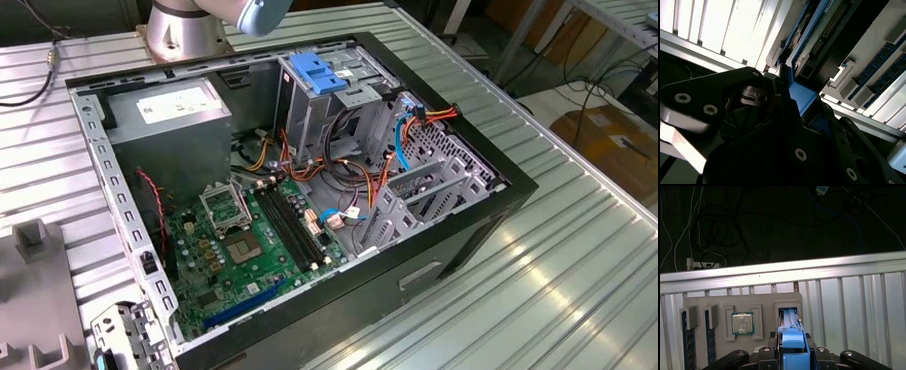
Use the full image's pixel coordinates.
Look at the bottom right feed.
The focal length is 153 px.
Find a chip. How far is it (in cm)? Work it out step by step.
Location: (742, 323)
Edge pixels: (742, 312), (743, 334)
Apparent size = sqrt((743 - 742)^2 + (334 - 312)^2) = 22 px
Real size ≈ 3.6 cm
Distance from the camera = focal length * real size / apparent size = 153 * 3.6 / 22 = 25.0 cm
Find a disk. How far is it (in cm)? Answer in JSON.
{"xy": [792, 339], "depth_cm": 11.8}
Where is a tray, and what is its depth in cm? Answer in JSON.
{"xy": [764, 301], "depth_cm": 26.6}
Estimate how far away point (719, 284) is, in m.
0.270
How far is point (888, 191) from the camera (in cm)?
110.9
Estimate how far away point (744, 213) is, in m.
1.081
